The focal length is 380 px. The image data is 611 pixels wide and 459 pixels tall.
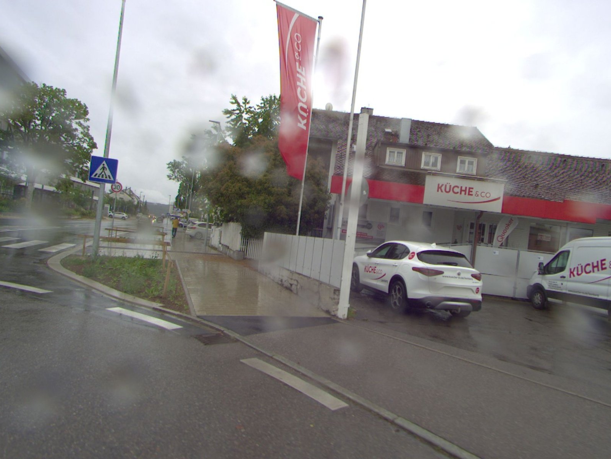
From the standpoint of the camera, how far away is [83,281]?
849cm

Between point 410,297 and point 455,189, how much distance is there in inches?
260

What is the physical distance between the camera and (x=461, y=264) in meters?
8.05

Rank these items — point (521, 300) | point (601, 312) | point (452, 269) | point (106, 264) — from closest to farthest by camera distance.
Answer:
point (452, 269) < point (601, 312) < point (106, 264) < point (521, 300)

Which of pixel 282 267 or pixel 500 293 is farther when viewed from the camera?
pixel 500 293

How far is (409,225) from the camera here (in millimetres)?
16468

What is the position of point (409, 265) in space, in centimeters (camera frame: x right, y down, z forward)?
(236, 77, 840)

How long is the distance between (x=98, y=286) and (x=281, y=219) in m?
8.61

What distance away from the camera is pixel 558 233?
17.4m

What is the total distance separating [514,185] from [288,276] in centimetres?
1281

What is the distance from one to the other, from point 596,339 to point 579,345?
4.18 feet

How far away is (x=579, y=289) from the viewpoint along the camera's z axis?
413 inches

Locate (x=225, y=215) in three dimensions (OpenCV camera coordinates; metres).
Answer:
(-4.13, -0.71, 19.62)

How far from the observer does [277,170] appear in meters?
16.1

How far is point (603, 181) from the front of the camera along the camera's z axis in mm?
18656

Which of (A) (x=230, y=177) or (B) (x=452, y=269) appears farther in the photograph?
(A) (x=230, y=177)

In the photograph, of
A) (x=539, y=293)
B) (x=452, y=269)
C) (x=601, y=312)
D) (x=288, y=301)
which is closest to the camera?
(x=452, y=269)

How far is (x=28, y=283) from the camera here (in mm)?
7423

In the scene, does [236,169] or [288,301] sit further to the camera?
[236,169]

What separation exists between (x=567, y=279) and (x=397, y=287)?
6272 millimetres

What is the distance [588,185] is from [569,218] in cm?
687

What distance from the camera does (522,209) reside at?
13.1 metres

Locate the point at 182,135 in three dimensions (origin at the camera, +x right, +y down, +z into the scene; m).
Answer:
(-3.94, -2.90, 12.44)
